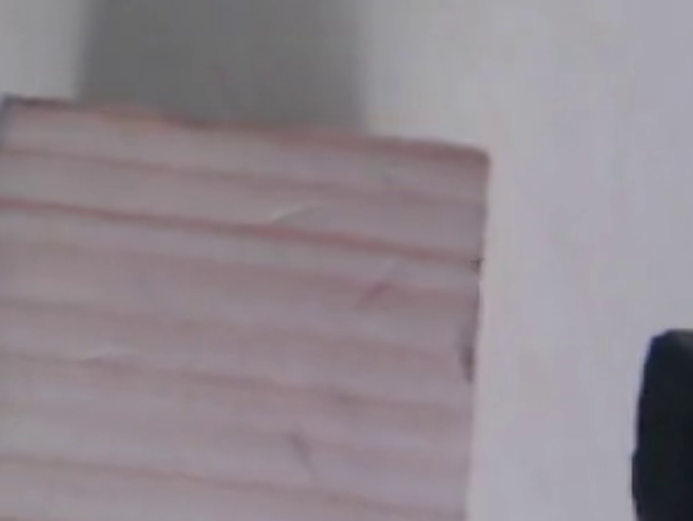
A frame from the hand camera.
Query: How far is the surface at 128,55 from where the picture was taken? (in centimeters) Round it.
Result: It's roughly 30 cm from the lens.
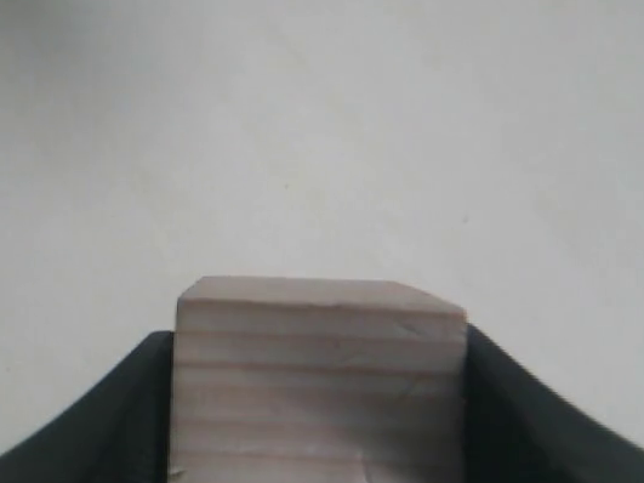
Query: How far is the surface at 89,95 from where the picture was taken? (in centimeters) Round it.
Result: It's roughly 22 cm from the lens.
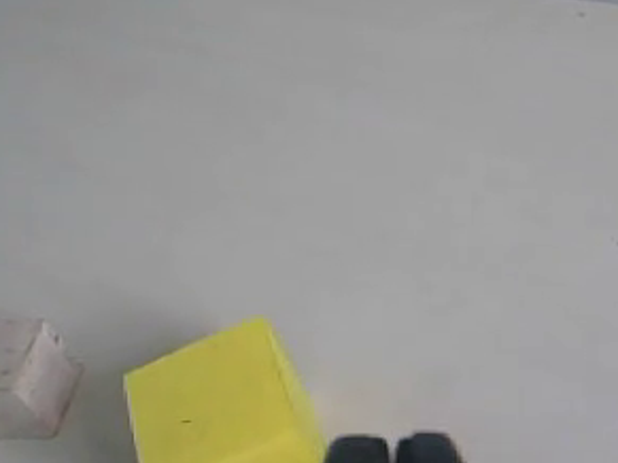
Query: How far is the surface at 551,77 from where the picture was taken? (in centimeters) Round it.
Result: It's roughly 56 cm from the lens.
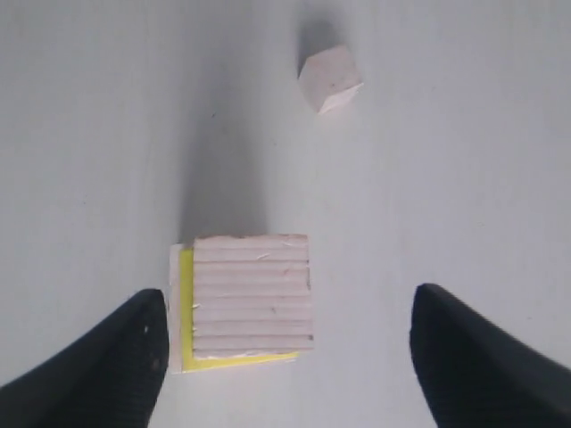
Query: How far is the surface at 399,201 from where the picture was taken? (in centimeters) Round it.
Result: It's roughly 42 cm from the lens.
